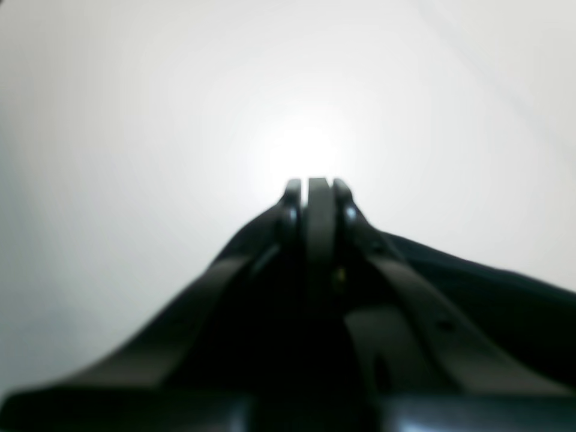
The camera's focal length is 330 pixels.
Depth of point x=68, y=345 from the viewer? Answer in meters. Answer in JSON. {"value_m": 0.210}
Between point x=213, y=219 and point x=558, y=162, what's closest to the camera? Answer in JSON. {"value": "point x=213, y=219"}
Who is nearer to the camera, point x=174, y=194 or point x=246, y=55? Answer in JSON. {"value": "point x=174, y=194"}
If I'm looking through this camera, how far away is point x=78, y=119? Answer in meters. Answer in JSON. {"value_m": 0.256}
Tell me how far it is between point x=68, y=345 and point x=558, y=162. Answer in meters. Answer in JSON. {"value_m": 0.407}
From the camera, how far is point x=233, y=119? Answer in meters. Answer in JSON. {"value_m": 0.265}
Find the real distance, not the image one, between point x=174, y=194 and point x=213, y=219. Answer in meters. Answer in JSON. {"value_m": 0.034}
